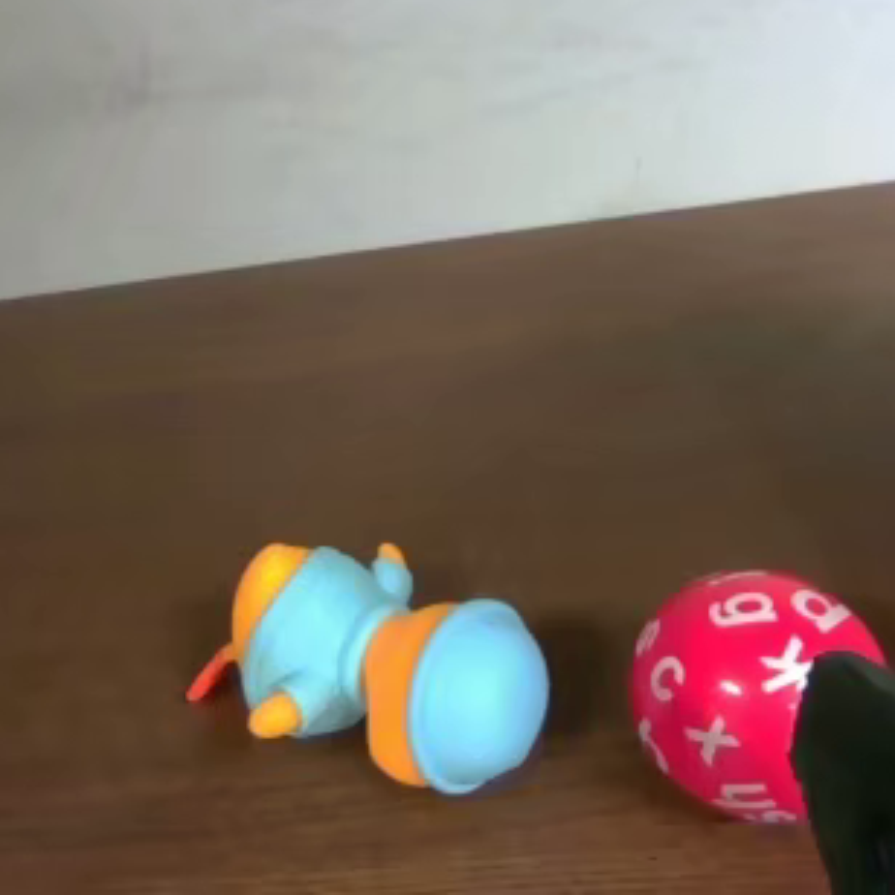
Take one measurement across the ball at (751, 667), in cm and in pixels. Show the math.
Actual span ~ 6.3 cm
Opposite edges: (688, 793), (797, 578)
Span in the image = sqrt((797 - 688)**2 + (793 - 578)**2) = 241 px
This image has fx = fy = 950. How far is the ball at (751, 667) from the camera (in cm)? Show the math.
Depth = focal length * actual span / span in the image = 950 * 6.3 / 241 = 24.8 cm
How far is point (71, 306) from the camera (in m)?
0.620
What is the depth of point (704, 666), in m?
0.235
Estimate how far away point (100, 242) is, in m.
0.626
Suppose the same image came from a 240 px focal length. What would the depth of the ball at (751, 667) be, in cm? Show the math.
Depth = focal length * actual span / span in the image = 240 * 6.3 / 241 = 6.3 cm
